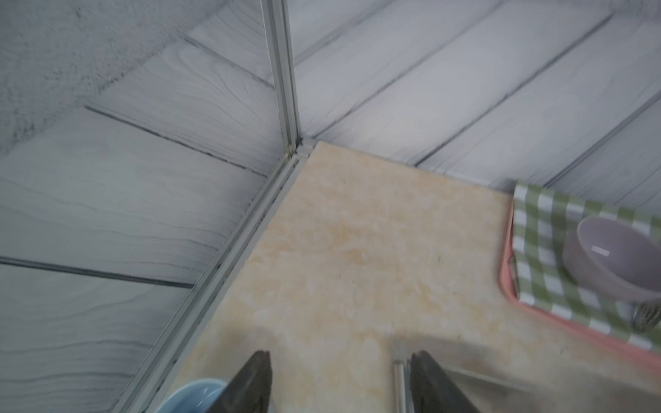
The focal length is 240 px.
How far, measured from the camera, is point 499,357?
29.6 centimetres

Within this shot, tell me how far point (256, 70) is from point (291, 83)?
0.073 metres

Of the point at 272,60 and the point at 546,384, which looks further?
the point at 272,60

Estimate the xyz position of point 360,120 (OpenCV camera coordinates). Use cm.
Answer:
(5.7, -15.3, 47.1)

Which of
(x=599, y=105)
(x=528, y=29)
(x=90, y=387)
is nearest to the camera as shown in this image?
(x=90, y=387)

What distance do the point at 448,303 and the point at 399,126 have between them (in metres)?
0.294

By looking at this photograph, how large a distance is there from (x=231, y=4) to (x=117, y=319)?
392 mm

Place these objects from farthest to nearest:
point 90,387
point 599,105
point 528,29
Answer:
point 599,105
point 528,29
point 90,387

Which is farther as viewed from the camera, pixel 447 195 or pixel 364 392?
pixel 447 195

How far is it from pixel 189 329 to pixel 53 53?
0.974ft

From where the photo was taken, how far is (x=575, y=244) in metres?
0.325

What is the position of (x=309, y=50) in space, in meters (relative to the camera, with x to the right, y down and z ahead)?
(-0.034, -0.240, 0.408)

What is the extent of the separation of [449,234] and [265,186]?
336 mm

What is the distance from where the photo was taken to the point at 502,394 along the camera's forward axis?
0.902 feet

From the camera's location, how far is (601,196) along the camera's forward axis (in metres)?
0.424

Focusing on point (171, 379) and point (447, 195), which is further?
point (447, 195)

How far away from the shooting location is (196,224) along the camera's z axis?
1.152 feet

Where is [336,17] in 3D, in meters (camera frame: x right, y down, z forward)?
(0.010, -0.263, 0.372)

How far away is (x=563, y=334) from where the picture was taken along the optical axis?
31.3 centimetres

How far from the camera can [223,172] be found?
380 millimetres

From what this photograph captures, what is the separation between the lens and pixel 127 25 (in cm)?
22.9

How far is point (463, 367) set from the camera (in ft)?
0.950

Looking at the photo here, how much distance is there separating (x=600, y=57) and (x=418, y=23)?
229mm
